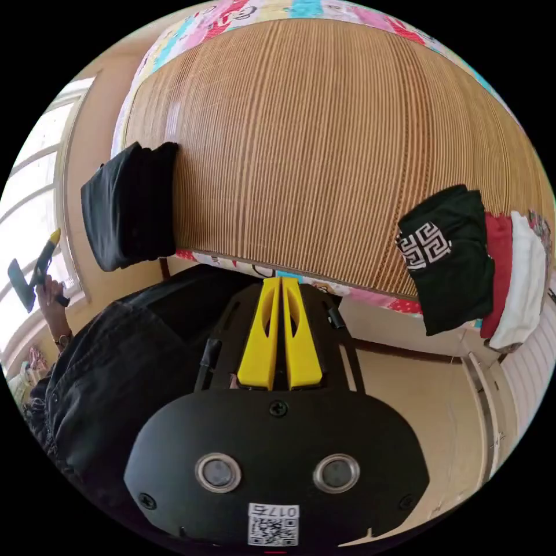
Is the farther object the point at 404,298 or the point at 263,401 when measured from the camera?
the point at 404,298

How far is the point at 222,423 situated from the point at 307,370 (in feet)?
0.128

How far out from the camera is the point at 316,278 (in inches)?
12.74

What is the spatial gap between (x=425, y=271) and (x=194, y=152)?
56.6 cm

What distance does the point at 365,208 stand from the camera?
237mm

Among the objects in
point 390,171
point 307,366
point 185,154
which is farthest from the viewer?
point 185,154

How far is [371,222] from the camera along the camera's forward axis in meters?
0.242

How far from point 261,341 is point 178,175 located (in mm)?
505

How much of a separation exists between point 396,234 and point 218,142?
1.373 ft

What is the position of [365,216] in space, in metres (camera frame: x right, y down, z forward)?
(0.146, -0.114, 0.243)

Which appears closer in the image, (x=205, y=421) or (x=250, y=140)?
(x=205, y=421)

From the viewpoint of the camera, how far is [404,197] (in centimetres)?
20.3

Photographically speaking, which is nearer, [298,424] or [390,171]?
[298,424]

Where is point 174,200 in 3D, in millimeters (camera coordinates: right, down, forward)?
(-306, -240, 377)

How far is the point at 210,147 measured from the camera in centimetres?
28.5

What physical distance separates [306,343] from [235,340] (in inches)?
1.33

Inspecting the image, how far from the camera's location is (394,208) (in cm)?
21.7

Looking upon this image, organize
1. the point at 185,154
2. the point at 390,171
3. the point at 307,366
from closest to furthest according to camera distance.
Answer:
the point at 307,366 → the point at 390,171 → the point at 185,154

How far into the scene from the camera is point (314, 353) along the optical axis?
0.069 m

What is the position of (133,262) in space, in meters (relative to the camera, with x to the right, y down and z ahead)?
(-0.402, -0.060, 0.338)

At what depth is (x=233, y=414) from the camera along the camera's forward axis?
1.64 inches

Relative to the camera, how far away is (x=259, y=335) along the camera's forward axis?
0.076m

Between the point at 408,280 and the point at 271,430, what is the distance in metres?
0.321
